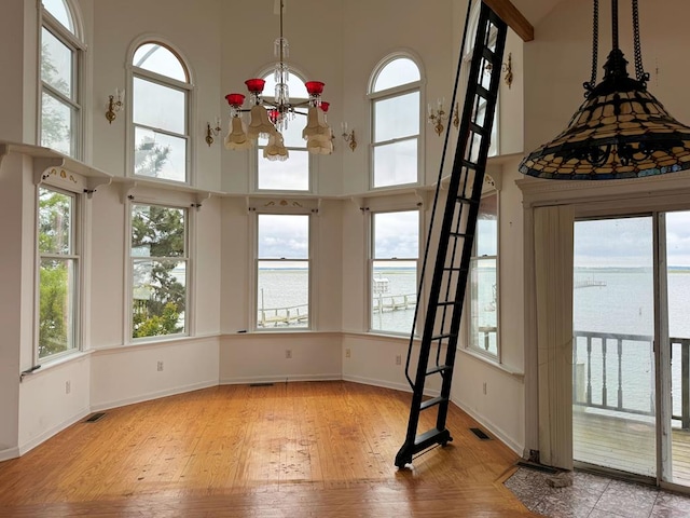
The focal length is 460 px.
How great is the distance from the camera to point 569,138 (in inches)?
72.1

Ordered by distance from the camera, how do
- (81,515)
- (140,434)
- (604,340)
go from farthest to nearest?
(140,434) > (604,340) > (81,515)

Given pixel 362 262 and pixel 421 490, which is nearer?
pixel 421 490

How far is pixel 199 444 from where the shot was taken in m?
4.31

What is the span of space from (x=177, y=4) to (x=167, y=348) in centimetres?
440

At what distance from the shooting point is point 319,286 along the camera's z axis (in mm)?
6645

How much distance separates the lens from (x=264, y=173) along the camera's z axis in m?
6.59

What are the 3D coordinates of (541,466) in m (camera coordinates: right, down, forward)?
(1.60, 1.68, 3.74)

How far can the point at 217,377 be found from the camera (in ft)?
21.1

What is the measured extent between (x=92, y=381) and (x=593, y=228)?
211 inches

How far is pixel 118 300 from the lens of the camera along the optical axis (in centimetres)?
545

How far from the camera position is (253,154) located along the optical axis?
651 cm

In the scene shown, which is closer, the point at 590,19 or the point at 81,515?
the point at 81,515

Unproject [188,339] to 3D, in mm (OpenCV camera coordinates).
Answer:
(-2061, 1055, 6062)

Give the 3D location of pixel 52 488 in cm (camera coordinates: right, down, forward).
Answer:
(-217, 170, 343)

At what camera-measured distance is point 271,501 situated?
3.23 m

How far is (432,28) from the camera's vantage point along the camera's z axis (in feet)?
19.4

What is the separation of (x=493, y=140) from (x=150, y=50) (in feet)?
14.1

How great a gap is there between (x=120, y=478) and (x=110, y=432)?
1.19 metres

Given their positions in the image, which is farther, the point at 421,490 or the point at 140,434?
the point at 140,434

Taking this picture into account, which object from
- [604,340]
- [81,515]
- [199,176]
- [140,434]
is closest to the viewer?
[81,515]

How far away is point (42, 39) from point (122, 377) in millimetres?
3659

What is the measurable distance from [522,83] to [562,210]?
121 cm
